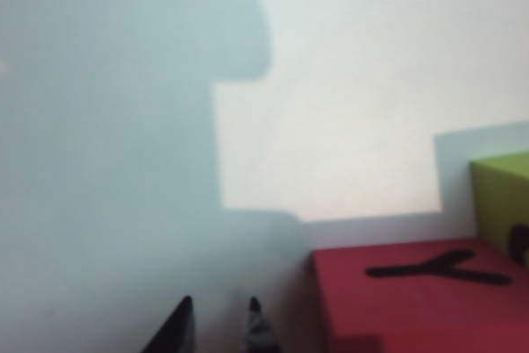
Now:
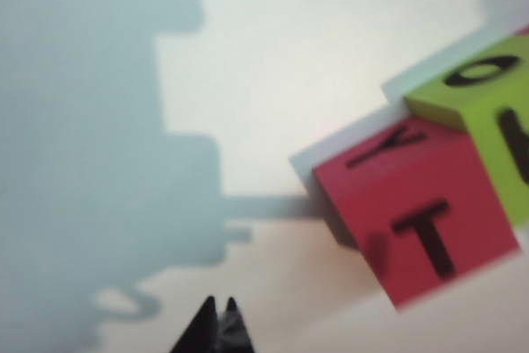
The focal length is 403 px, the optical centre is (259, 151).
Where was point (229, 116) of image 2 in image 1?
hidden
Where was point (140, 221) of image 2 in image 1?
out of view
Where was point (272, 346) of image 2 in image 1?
out of view
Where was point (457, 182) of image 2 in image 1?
out of view
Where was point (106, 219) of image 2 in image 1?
out of view
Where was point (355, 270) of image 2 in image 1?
out of view
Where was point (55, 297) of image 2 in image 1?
out of view
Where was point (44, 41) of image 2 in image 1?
[180, 137]
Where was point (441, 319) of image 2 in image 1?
out of view
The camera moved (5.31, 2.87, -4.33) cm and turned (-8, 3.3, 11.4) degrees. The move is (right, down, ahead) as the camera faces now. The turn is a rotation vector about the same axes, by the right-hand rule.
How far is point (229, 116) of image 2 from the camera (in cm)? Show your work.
Same point in image 1: hidden, so can't triangulate
Depth ≈ 17.6 cm
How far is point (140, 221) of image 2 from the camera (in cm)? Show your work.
Same point in image 1: out of view, so can't triangulate
Depth ≈ 18.8 cm
